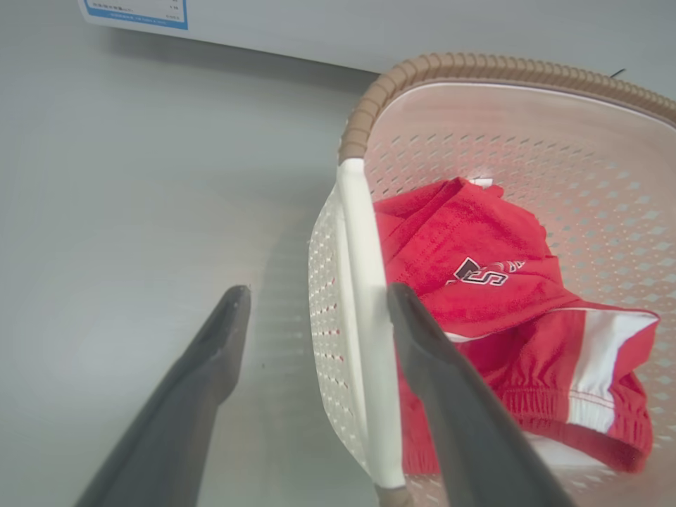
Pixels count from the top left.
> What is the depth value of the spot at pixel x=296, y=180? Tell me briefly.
Relative to the camera, the spot at pixel x=296, y=180 sits at a depth of 305 mm.
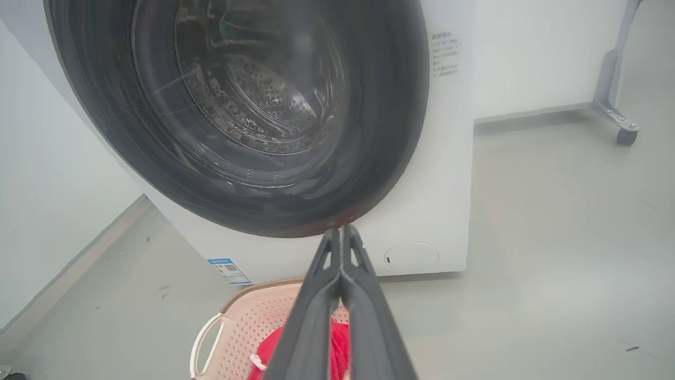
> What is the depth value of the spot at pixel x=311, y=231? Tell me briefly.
Relative to the camera, the spot at pixel x=311, y=231 sits at a depth of 448 mm.
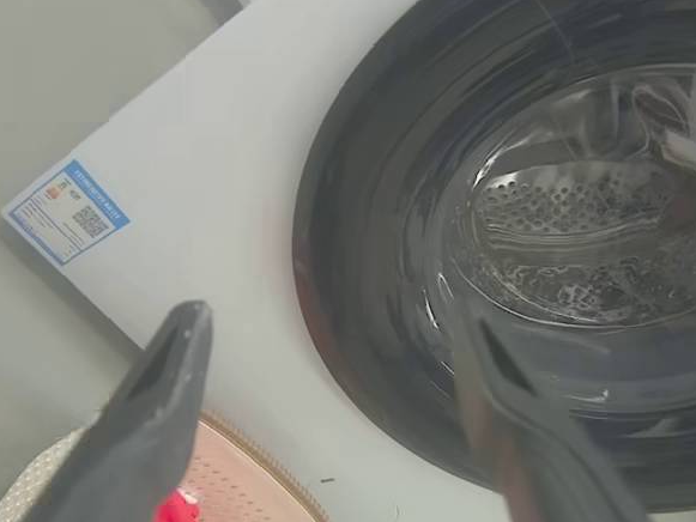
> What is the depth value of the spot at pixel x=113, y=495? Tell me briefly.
Relative to the camera, the spot at pixel x=113, y=495 sits at a depth of 69 mm.
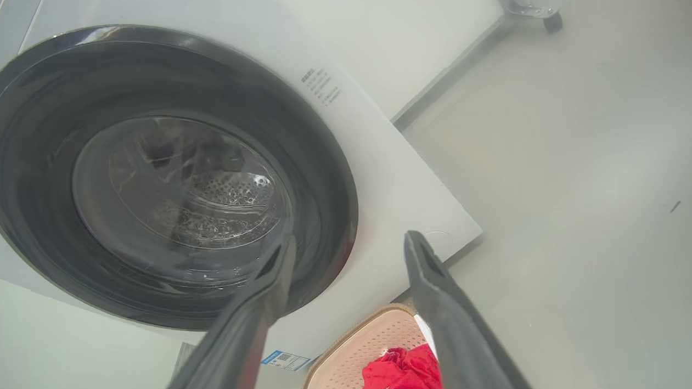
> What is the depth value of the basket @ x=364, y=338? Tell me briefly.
Relative to the camera, the basket @ x=364, y=338 sits at a depth of 484 mm.
